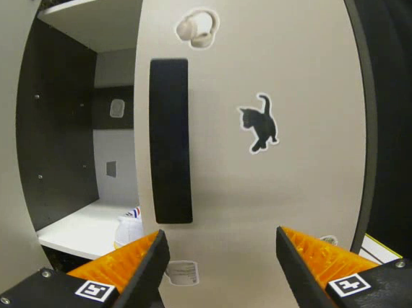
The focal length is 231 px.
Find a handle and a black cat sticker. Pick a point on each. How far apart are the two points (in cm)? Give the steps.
Handle: at (170, 141), depth ≈ 16.0 cm
Black cat sticker: at (259, 122), depth ≈ 20.8 cm
Offset in the image plane ≈ 7.2 cm
Depth offset = 20.8 − 16.0 = 4.8 cm
Total distance = √(offset in the image plane² + depth offset²) = √(7.2² + 4.8²) = 8.7 cm
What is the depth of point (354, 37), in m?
0.23
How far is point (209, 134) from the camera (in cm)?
20.3
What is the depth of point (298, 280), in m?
0.08
